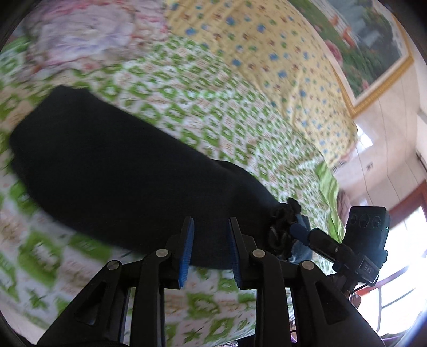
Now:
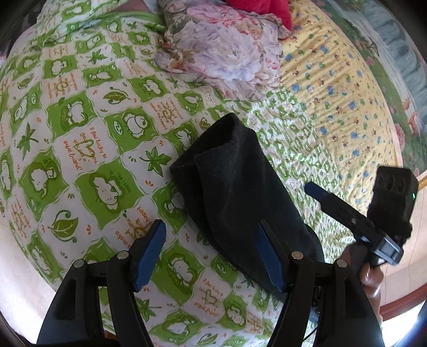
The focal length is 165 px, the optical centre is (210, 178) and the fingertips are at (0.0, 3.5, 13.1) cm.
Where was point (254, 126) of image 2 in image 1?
[127, 83]
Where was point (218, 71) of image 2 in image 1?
[77, 52]
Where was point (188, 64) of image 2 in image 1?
[45, 62]
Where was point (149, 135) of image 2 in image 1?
[5, 147]
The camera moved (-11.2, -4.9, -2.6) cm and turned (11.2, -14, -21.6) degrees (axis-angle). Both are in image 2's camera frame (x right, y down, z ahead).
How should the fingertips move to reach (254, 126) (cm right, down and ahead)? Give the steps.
In image 1: (127, 83)
Lens distortion: too large to triangulate
Depth by eye ≈ 31.1 cm
Right of the camera ≈ 8.9 cm
Down from the camera ≈ -10.3 cm
From the fingertips = (right, down, depth) − fingertips = (8.9, -10.3, 31.1) − (0.0, 3.5, 13.1) = (8.9, -13.8, 18.0) cm
Is that point where the fingertips would close? no
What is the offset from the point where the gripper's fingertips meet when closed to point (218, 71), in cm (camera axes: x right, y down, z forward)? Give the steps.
In image 1: (77, 52)
Lens distortion: too large to triangulate
Depth by eye ≈ 26.0 cm
Right of the camera ≈ 1.4 cm
Down from the camera ≈ -19.9 cm
From the fingertips = (right, down, depth) − fingertips = (1.4, -19.9, 26.0) − (0.0, 3.5, 13.1) = (1.4, -23.4, 12.9) cm
Is that point where the fingertips would close? no
